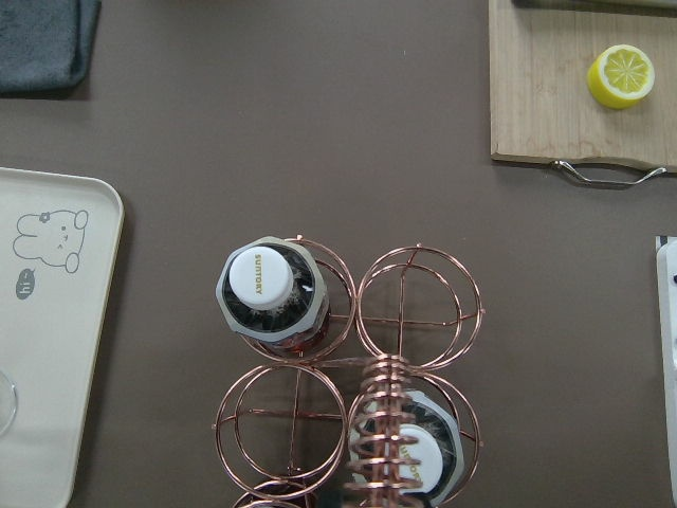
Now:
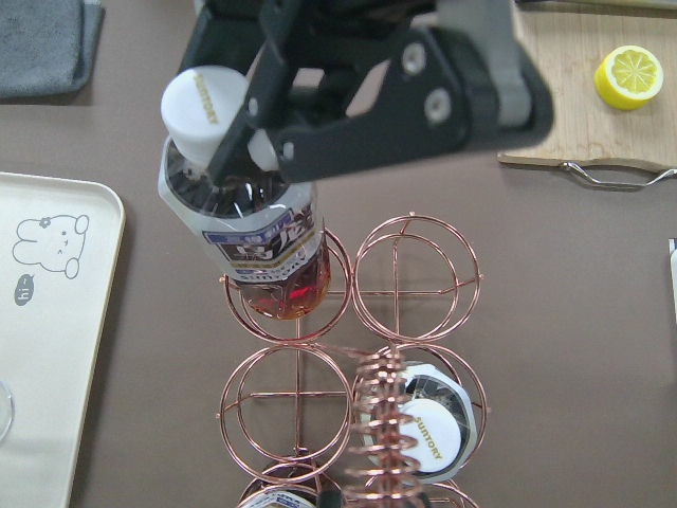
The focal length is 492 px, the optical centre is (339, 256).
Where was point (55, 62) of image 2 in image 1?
[52, 57]
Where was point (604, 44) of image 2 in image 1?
[598, 43]
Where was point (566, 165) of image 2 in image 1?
[557, 163]
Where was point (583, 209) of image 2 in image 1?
[573, 206]
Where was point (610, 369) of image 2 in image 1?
[596, 363]
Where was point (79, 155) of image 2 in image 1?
[78, 150]
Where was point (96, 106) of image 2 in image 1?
[94, 101]
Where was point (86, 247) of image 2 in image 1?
[85, 242]
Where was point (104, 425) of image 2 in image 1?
[106, 416]
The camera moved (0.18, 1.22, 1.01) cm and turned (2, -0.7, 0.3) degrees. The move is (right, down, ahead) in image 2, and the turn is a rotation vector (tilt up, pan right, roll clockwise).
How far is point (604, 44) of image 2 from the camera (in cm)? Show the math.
Same point in image 1: (598, 43)
Lens distortion: small
Without the rotation = (598, 43) rotated by (-2, 0.7, -0.3) degrees = (601, 60)
Disparity in y = 60 - 44 = 16 px
Pixels from centre = 60 - 256 = -196 px
Depth = (focal length * move down - pixels from centre * move ahead) / disparity = (492 * 1.22 - (-196) * 1.01) / 16 = (600.24 - (-197.96)) / 16 = 798.2 / 16 = 49.9 cm
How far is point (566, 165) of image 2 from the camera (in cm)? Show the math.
Same point in image 1: (557, 163)
Lens distortion: small
Without the rotation = (557, 163) rotated by (-2, 0.7, -0.3) degrees = (562, 179)
Disparity in y = 179 - 165 = 14 px
Pixels from centre = 179 - 256 = -77 px
Depth = (focal length * move down - pixels from centre * move ahead) / disparity = (492 * 1.22 - (-77) * 1.01) / 14 = (600.24 - (-77.77)) / 14 = 678.01 / 14 = 48.4 cm
